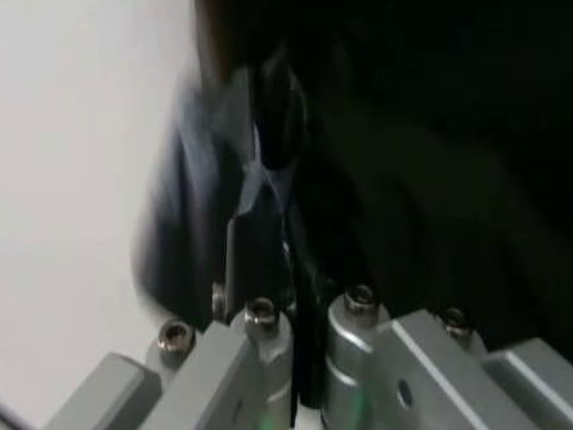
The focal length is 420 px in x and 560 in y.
[INFO] the spot at pixel (432, 10) camera range: 17.7 centimetres
[INFO] the spot at pixel (435, 70) camera range: 18.4 centimetres
[INFO] the spot at pixel (52, 116) camera range: 31.6 centimetres
[INFO] the spot at pixel (80, 186) camera range: 34.8 centimetres
[INFO] the spot at pixel (49, 231) camera range: 39.5 centimetres
[INFO] the spot at pixel (98, 276) camera range: 41.0 centimetres
[INFO] direct distance the spot at pixel (98, 276)–the spot at pixel (49, 231): 5.9 centimetres
